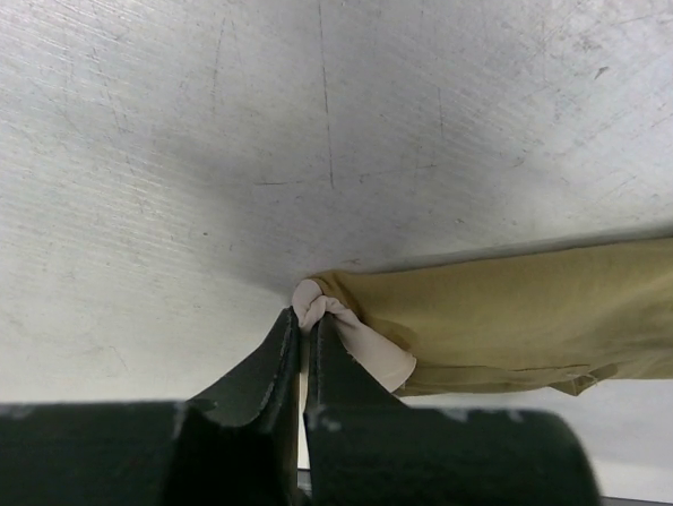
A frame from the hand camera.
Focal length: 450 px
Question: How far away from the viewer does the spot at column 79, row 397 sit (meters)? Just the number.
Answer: 0.195

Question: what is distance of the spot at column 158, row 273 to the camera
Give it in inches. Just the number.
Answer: 5.4

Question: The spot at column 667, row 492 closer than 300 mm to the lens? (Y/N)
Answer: N.

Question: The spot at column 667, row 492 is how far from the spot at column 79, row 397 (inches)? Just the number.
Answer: 20.7

